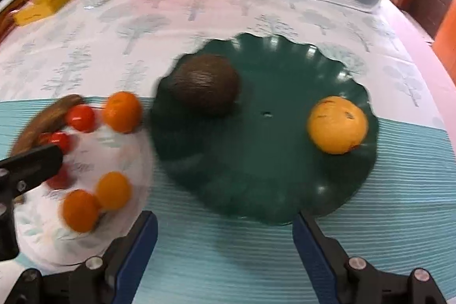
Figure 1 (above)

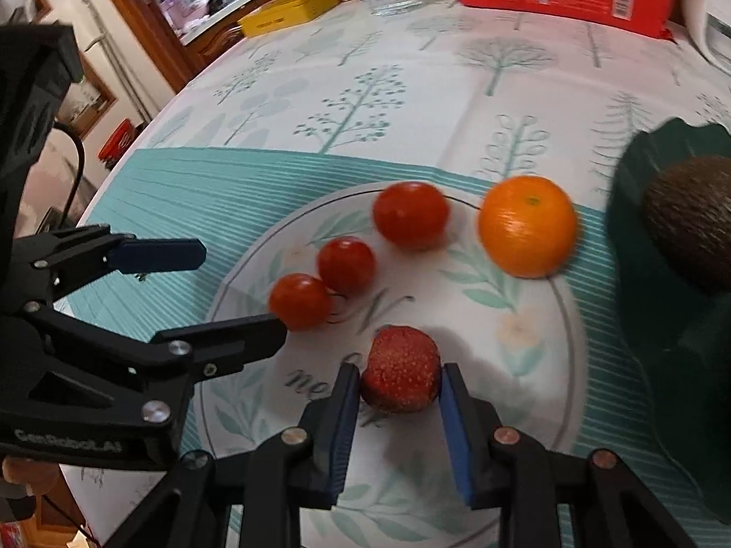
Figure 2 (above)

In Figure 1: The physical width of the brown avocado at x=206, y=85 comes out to 6.0 cm.
